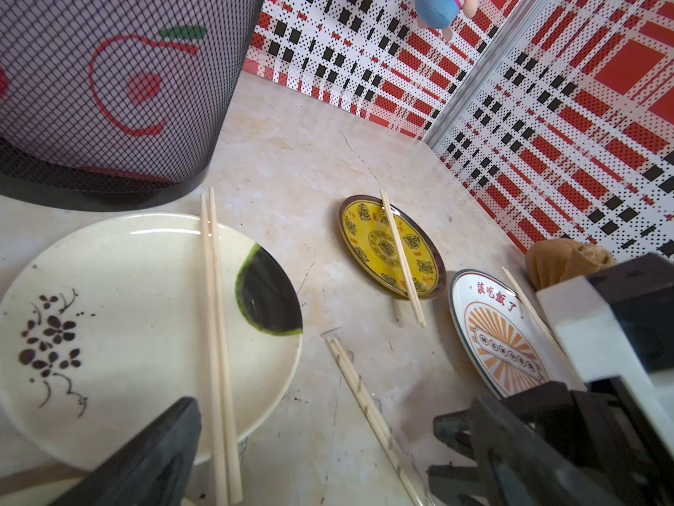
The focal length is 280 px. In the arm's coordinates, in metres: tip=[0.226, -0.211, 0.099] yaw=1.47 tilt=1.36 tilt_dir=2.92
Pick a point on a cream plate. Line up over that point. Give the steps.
Cream plate: at (99, 343)
Where the gripper would land: (252, 478)
Offset right in the picture ≈ -0.093 m
Offset up in the picture ≈ 0.043 m
Picture right, in the arm's axes = (cos(yaw), sin(yaw)) = (cos(1.47), sin(1.47)) = (0.101, 0.995)
Picture up, in the arm's axes = (-sin(yaw), cos(yaw)) = (-0.995, 0.101)
Move = offset right × picture right + offset up × picture up = -0.093 × (0.101, 0.995) + 0.043 × (-0.995, 0.101) = (-0.052, -0.088) m
New position = tip + move = (0.226, -0.211) + (-0.052, -0.088) = (0.174, -0.299) m
Distance to move = √((-0.052)² + (-0.088)²) = 0.102 m
Lined up to begin with (within 0.02 m)? 0.102 ≥ 0.02, so no
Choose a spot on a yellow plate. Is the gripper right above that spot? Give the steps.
Yellow plate: at (363, 220)
Where the gripper would land: (252, 478)
Offset right in the picture ≈ 0.088 m
Offset up in the picture ≈ 0.257 m
Picture right, in the arm's axes = (cos(yaw), sin(yaw)) = (cos(1.47), sin(1.47)) = (0.101, 0.995)
Picture up, in the arm's axes = (-sin(yaw), cos(yaw)) = (-0.995, 0.101)
Move = offset right × picture right + offset up × picture up = 0.088 × (0.101, 0.995) + 0.257 × (-0.995, 0.101) = (-0.247, 0.114) m
New position = tip + move = (0.226, -0.211) + (-0.247, 0.114) = (-0.021, -0.097) m
Distance to move = √((-0.247)² + 0.114²) = 0.272 m
Lined up (within 0.02 m)? 0.272 ≥ 0.02, so no
